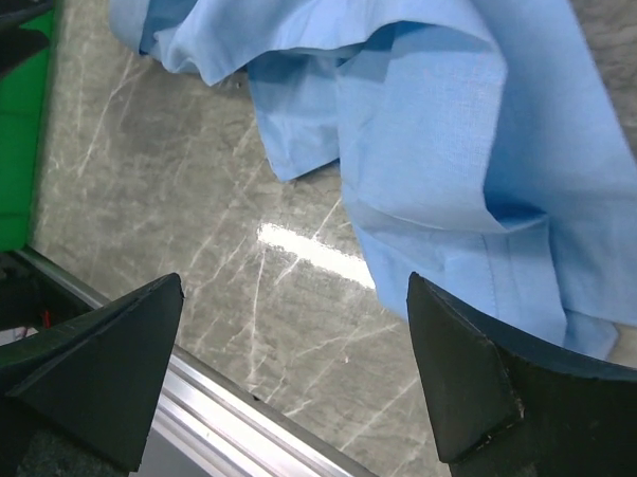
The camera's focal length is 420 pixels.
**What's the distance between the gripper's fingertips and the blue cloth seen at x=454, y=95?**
Approximately 95 mm

